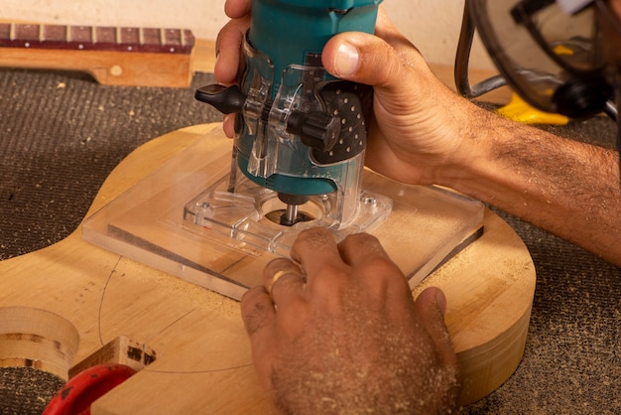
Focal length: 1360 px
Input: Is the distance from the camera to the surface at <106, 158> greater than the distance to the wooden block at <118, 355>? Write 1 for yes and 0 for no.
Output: 1
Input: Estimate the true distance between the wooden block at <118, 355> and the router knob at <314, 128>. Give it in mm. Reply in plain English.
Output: That's roughly 156 millimeters.
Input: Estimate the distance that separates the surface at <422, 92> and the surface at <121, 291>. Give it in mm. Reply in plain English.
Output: It's about 195 millimeters.
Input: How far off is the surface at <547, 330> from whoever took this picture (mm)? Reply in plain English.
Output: Depth: 772 millimeters.
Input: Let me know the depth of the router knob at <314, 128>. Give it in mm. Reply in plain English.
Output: 677 millimeters.
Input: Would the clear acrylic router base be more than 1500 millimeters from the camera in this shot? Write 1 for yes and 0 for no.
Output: 0
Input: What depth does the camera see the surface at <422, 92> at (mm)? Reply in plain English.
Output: The depth is 742 millimeters.
